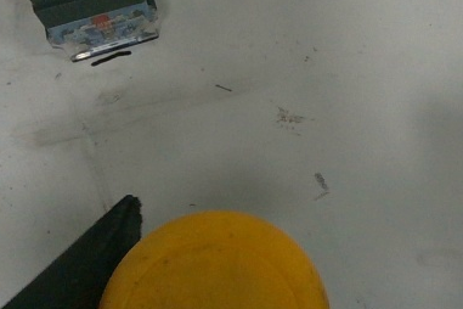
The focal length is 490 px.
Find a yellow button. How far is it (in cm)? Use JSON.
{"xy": [215, 295], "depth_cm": 7.3}
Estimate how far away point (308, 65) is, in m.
0.175
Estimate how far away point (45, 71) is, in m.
0.171
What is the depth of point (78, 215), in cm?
15.2
